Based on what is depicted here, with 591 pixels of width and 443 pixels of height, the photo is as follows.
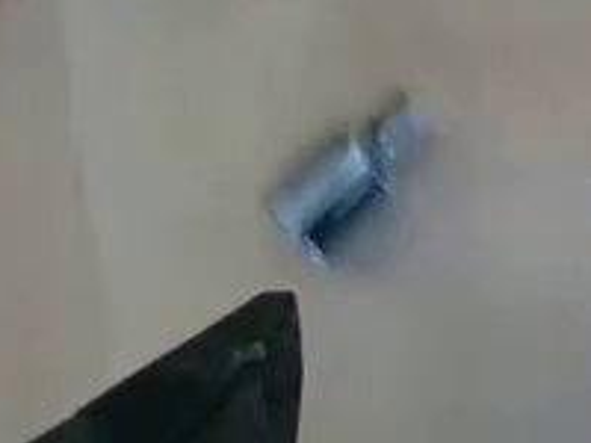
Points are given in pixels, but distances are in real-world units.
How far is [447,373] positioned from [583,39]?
0.057 metres

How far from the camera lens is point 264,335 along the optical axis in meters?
0.091

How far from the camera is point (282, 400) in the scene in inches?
3.69

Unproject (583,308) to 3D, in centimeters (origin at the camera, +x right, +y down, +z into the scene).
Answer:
(4.4, 1.3, 14.1)

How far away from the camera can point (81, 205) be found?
0.521ft

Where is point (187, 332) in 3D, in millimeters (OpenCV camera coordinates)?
(-16, 17, 152)

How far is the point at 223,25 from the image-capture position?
0.523 ft

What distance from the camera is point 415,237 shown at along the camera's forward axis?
0.148 metres

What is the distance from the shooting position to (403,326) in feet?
0.479

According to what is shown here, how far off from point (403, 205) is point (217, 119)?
3.3 centimetres

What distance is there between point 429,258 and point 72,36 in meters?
0.070

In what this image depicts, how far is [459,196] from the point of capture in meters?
0.148

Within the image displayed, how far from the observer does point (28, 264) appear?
159 mm

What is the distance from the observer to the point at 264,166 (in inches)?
6.07

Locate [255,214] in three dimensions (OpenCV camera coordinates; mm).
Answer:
(-6, -1, 153)
